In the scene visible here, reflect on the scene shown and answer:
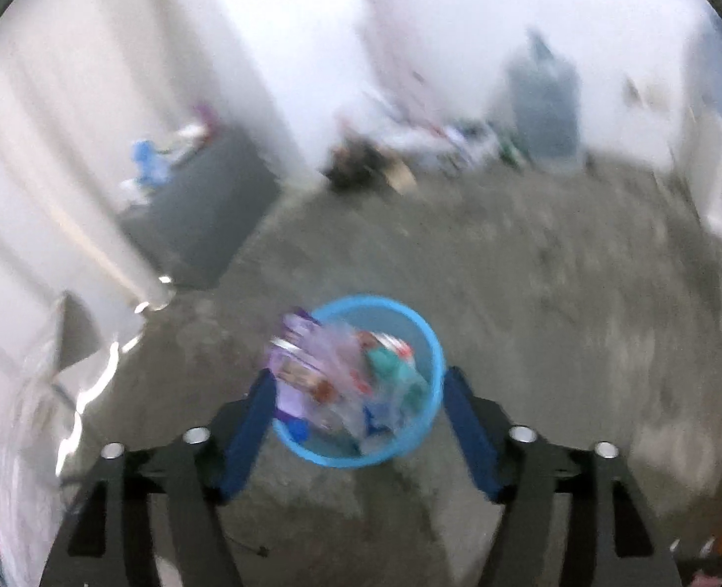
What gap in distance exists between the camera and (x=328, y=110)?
3.662ft

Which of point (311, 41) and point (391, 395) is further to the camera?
point (311, 41)

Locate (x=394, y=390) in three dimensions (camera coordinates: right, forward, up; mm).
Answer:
(48, 421, -137)

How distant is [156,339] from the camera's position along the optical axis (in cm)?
97.4

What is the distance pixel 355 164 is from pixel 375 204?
16.5 cm

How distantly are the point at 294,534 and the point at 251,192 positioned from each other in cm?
113.1

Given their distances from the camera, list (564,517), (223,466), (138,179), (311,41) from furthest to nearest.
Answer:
(311,41) > (138,179) > (564,517) > (223,466)

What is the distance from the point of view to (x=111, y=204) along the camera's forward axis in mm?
850

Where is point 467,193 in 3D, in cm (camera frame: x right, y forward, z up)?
(33.4, 89.1, 31.5)

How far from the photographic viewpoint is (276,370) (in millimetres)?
390

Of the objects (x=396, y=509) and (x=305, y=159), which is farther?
(x=305, y=159)

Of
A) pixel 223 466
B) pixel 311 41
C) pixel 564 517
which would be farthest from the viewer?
pixel 311 41

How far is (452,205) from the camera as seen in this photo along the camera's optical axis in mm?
877

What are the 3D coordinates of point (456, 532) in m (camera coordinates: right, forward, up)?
(0.163, 0.381, -0.401)

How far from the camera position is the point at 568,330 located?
528 mm

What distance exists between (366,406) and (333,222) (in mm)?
733

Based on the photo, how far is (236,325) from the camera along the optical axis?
85.8 centimetres

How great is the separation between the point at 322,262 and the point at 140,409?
0.80 metres

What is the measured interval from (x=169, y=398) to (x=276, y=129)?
1.04 meters

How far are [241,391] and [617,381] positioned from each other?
2.801ft

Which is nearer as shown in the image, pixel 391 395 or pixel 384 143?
pixel 391 395

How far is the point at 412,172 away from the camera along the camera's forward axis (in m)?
1.05

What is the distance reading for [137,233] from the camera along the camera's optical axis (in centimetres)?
84.1
